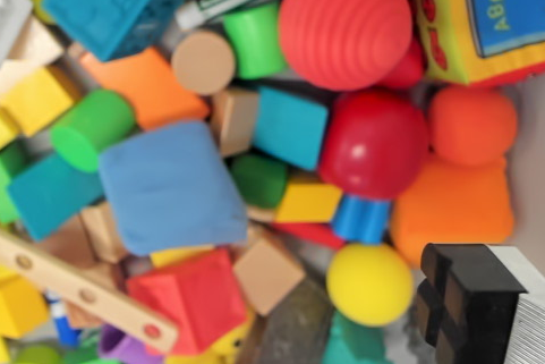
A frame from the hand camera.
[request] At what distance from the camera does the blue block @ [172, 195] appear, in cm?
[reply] Roughly 35.1 cm.
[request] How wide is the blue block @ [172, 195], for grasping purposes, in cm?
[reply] Best guess: 7.5 cm.
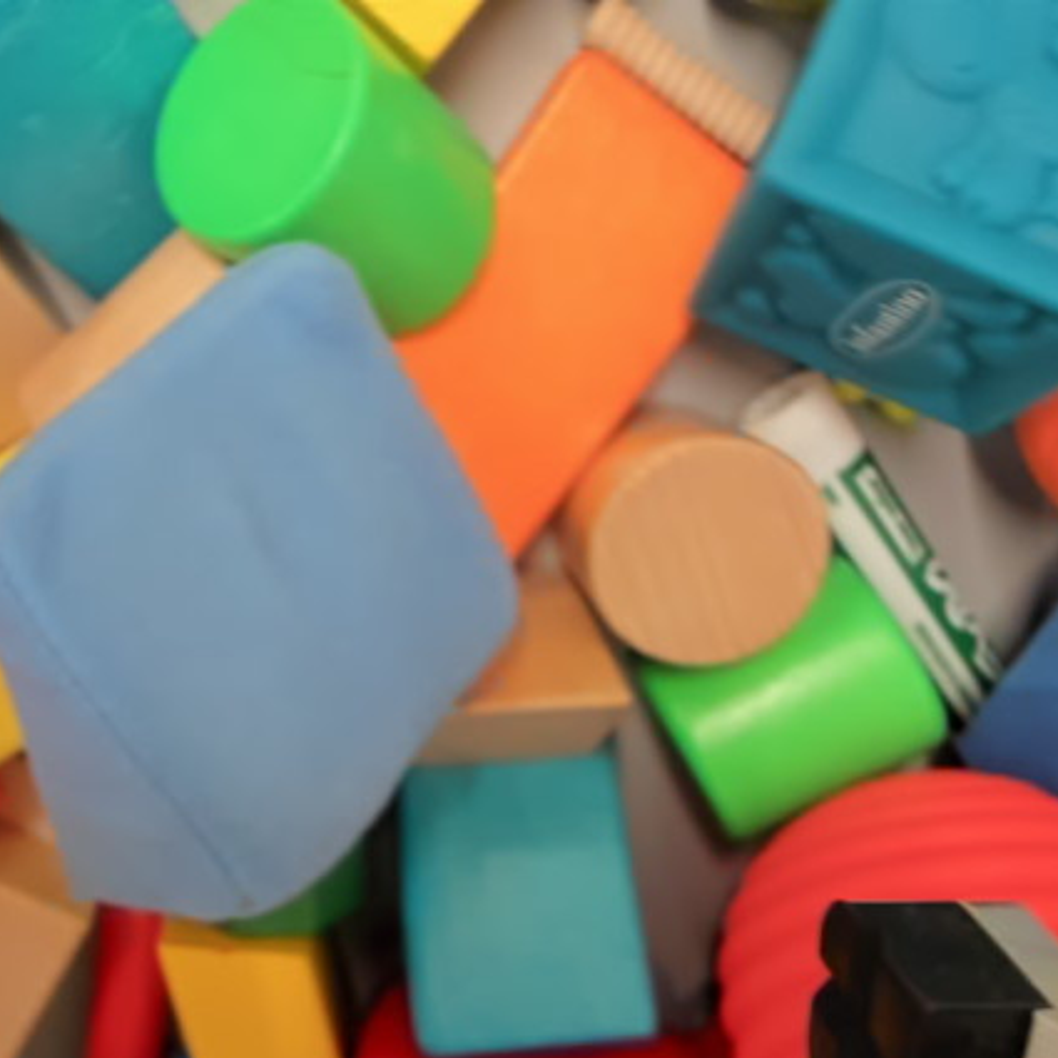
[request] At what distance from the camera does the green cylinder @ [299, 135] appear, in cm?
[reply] Roughly 19.5 cm.
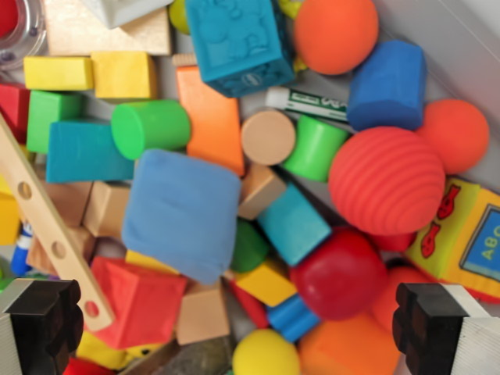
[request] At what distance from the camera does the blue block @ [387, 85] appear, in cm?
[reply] Roughly 28.1 cm.
